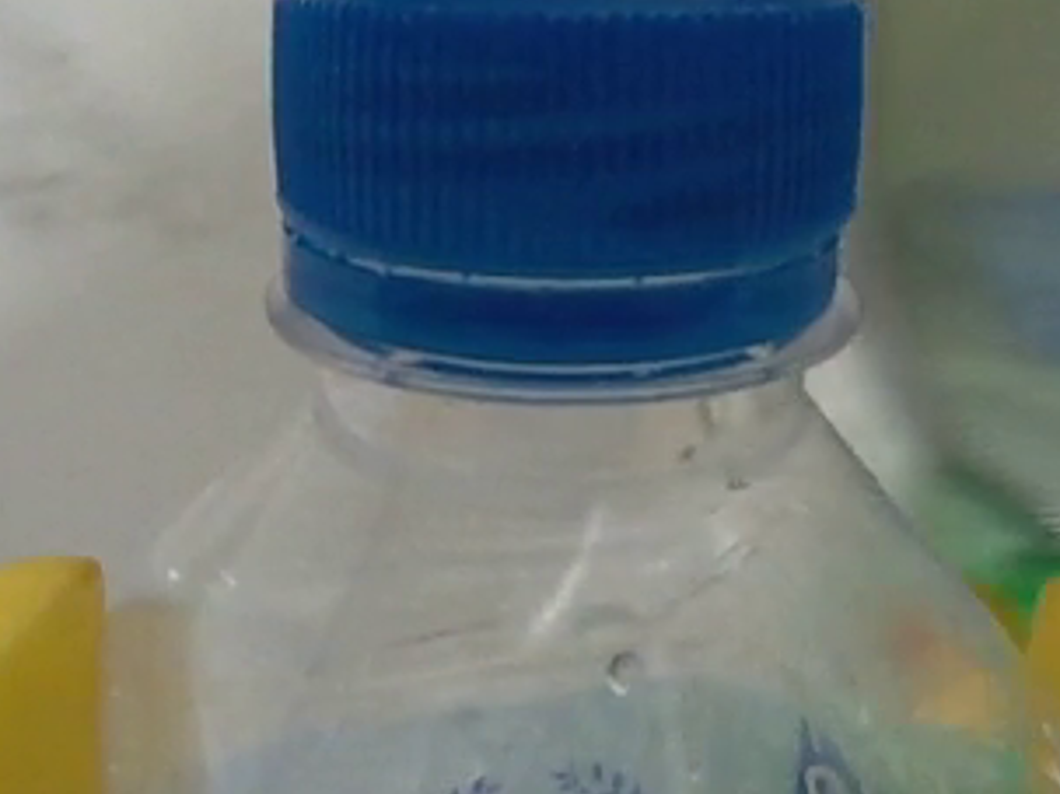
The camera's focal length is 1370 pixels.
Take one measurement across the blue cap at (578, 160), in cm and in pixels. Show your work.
True size: about 3.7 cm
Endpoints: (278, 160), (855, 160)
Size in pixels = 855 - 278 = 577 px
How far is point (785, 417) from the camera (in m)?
0.091
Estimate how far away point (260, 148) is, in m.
0.223
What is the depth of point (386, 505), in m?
0.088
